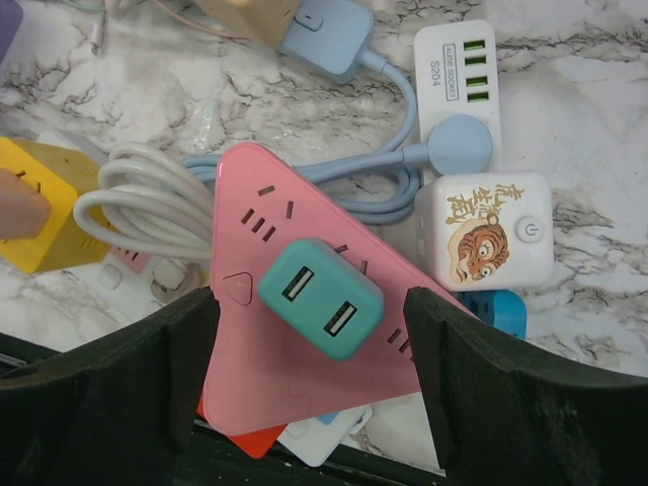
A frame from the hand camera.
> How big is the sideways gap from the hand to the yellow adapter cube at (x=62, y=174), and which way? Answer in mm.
left by 143 mm
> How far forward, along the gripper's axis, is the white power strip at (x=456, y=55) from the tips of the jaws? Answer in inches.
6 in
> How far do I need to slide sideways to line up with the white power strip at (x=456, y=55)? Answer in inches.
right by 3 in
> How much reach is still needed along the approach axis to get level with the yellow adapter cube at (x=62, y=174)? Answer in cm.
9 cm
